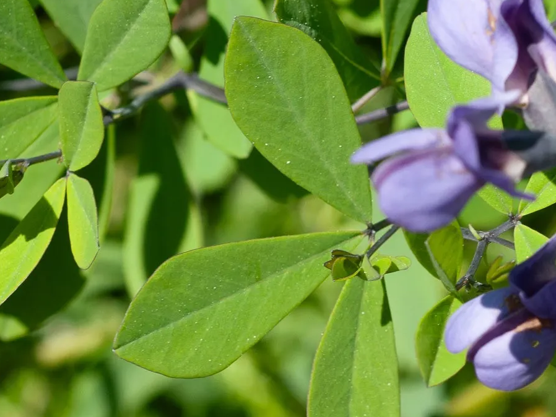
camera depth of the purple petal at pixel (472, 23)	24.9 centimeters
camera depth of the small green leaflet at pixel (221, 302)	26.7 centimeters
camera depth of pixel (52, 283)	32.8 centimeters
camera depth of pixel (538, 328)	24.0 centimeters
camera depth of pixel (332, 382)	27.1 centimeters
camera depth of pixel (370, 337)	27.4 centimeters
